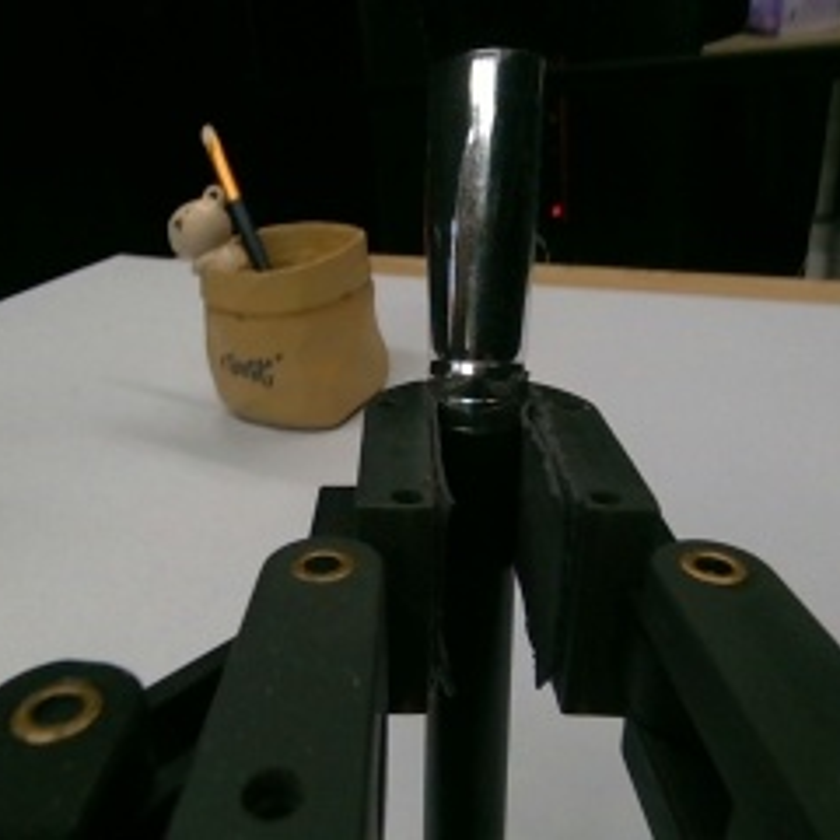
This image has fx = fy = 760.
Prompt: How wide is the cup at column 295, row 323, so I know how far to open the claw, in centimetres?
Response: 7.5cm

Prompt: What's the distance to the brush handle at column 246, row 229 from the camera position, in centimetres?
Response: 34.3cm

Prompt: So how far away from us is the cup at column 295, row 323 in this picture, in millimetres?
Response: 319mm

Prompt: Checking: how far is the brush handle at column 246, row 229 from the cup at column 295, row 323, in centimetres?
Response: 5.8cm

